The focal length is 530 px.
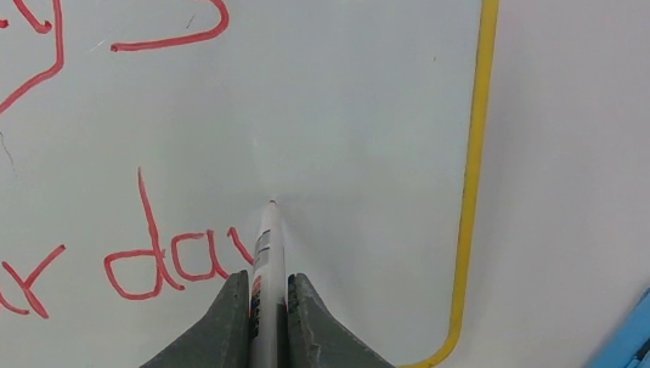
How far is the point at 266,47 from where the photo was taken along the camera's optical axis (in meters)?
0.211

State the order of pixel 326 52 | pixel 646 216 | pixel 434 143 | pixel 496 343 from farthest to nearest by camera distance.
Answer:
pixel 646 216 → pixel 496 343 → pixel 434 143 → pixel 326 52

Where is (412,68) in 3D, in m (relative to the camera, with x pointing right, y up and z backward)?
(0.035, 0.047, -0.222)

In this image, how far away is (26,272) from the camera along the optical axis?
9.21 inches

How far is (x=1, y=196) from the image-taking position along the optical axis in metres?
0.219

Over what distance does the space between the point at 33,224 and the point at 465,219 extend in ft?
0.657

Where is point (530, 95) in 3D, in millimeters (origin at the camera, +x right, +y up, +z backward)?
(153, 66, -416)

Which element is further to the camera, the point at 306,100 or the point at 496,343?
the point at 496,343

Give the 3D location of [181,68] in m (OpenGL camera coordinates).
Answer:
(-0.058, 0.046, -0.209)

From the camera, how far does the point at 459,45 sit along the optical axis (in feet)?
0.726

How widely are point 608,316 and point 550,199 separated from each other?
82mm

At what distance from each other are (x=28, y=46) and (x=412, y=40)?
0.151m

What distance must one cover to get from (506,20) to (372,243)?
0.292 metres

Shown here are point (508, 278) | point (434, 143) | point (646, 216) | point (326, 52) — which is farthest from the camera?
point (646, 216)

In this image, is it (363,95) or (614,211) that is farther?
(614,211)

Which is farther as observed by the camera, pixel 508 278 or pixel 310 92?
pixel 508 278

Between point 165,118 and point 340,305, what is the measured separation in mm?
124

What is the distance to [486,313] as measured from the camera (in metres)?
0.323

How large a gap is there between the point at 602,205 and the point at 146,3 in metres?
0.315

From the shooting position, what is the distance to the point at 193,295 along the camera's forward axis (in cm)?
24.9

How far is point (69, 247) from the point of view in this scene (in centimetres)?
23.2

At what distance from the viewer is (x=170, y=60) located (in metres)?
0.207

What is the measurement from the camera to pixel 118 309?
247mm
